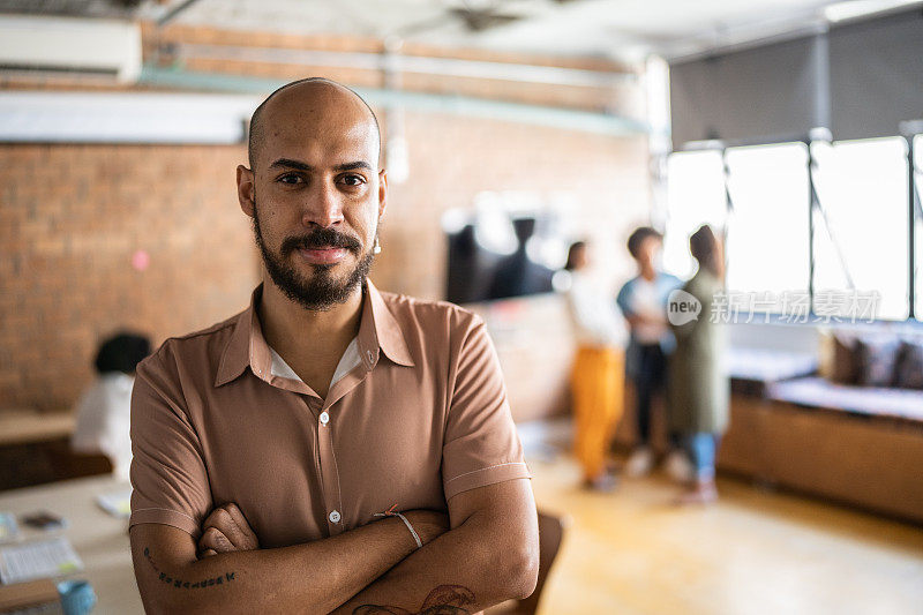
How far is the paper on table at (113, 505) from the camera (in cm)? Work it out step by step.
Opposite edges: (95, 503), (130, 503)
Actual span: about 12.7 cm
Span in the image = 130 - 95 = 35 px
Focal length: about 820 px
Distance = focal length * actual span / span in the image = 820 * 12.7 / 35 = 297.5 cm
